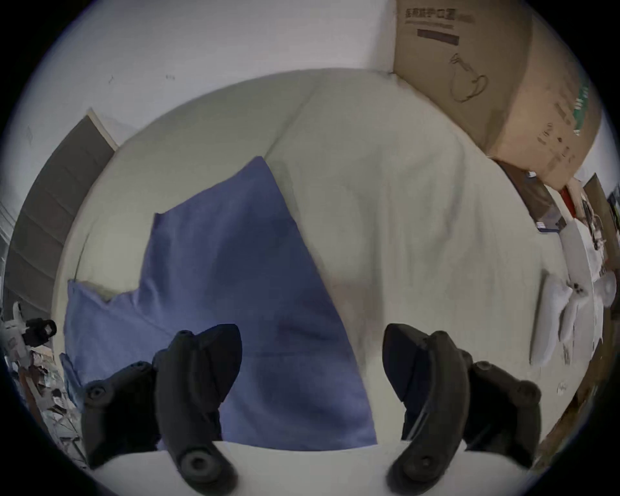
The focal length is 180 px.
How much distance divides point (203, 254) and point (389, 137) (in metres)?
0.28

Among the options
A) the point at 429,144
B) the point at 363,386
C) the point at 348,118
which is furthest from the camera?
the point at 348,118

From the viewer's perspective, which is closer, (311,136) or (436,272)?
(436,272)

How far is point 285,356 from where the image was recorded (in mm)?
119

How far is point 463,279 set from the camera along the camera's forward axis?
0.420 ft

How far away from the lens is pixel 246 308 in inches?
5.34

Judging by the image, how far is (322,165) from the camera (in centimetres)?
19.7

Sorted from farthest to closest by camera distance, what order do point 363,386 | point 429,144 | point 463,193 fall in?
point 429,144 → point 463,193 → point 363,386

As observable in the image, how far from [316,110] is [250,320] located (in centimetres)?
33.6

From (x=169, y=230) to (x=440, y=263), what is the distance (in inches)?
11.52

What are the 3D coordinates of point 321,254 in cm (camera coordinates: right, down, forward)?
(0.9, 0.5, 15.1)

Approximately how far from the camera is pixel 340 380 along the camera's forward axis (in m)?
0.11

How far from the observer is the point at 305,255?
0.495 feet

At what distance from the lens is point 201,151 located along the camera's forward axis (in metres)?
0.25

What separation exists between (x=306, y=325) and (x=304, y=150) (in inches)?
7.91

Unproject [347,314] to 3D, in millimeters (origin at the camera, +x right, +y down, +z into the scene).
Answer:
(28, 49, 128)

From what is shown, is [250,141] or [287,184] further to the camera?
[250,141]

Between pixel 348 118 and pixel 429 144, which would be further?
pixel 348 118

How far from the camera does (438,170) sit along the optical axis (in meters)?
0.18

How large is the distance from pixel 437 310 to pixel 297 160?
0.21m

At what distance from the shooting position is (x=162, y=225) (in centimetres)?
18.5

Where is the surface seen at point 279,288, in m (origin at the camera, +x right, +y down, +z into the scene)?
(-0.024, 0.031, 0.141)
